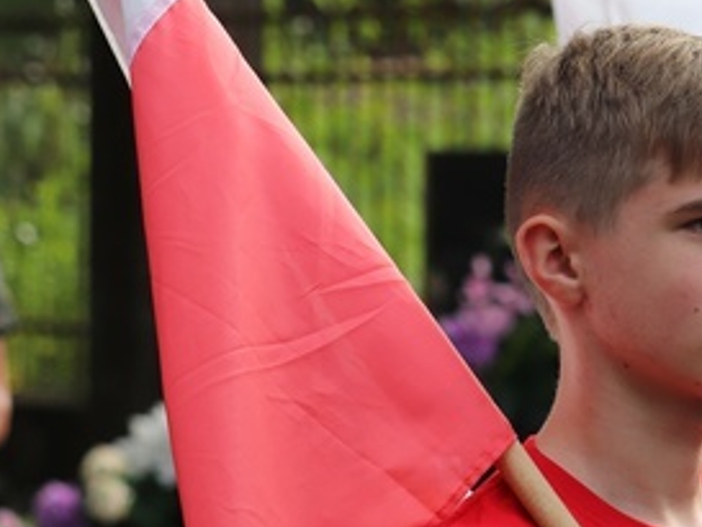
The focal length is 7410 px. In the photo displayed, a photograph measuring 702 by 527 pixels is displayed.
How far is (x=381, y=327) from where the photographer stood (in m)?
6.73

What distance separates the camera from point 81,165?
28.2 meters

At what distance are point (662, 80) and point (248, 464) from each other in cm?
53

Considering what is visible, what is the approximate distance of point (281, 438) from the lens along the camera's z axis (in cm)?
656

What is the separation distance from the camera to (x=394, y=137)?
27213 millimetres

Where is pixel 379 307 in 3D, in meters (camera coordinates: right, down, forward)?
(0.03, 0.04, 6.74)

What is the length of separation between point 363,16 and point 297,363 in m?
19.6

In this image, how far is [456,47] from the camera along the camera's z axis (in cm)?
2622

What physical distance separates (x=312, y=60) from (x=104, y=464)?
4012 mm

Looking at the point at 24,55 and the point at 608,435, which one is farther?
the point at 24,55

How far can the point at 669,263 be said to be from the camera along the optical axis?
20.5 ft

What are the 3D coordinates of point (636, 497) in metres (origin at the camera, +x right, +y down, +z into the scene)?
(0.25, 0.20, 6.40)

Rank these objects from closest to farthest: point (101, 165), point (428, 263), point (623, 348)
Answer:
point (623, 348) → point (428, 263) → point (101, 165)

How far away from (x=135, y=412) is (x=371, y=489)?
20.2m

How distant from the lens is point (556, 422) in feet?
21.3

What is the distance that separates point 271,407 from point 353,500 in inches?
5.0

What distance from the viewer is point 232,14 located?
85.2 feet

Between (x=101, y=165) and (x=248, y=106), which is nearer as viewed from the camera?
(x=248, y=106)

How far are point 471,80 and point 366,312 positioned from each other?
19.2 meters

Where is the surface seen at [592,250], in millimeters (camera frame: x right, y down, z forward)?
(206, -11, 6325)

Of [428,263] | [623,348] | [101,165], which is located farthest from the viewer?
[101,165]

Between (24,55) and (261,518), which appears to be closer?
(261,518)

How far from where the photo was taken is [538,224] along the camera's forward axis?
639 cm
